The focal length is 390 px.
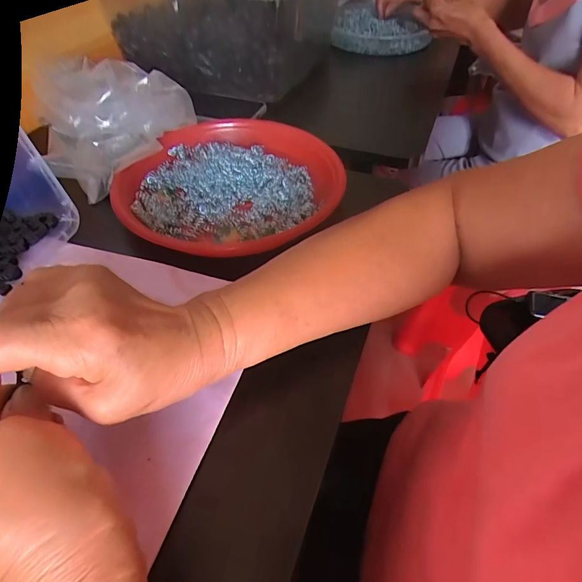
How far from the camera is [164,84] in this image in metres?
0.401

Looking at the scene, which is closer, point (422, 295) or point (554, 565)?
point (554, 565)

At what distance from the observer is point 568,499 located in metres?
0.153

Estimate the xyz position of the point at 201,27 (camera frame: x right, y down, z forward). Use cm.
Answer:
(-11.7, -34.5, 50.8)

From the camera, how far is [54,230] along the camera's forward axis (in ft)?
1.237

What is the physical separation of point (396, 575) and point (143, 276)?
303mm

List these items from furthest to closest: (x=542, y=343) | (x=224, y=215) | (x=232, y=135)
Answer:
(x=232, y=135) > (x=224, y=215) > (x=542, y=343)

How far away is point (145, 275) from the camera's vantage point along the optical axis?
348 mm

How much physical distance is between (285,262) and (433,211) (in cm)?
11.0

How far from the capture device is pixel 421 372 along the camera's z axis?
1.092 metres

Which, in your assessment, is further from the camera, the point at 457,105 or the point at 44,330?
the point at 457,105

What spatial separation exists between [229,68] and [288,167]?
20.0cm

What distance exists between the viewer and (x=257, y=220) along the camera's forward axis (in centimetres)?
38.6

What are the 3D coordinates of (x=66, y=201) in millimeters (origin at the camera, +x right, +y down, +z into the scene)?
(-216, -86, 375)

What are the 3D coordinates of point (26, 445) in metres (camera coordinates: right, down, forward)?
(-0.109, 0.063, 0.160)

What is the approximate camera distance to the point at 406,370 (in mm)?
1096

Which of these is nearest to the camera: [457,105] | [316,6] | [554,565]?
[554,565]

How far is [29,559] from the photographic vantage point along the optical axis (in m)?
0.147

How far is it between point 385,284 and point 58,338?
7.87 inches

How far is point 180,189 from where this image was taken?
0.421 metres

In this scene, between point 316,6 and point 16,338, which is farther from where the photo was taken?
point 316,6

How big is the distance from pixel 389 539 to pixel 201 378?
0.687ft

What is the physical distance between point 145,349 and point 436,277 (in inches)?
8.03
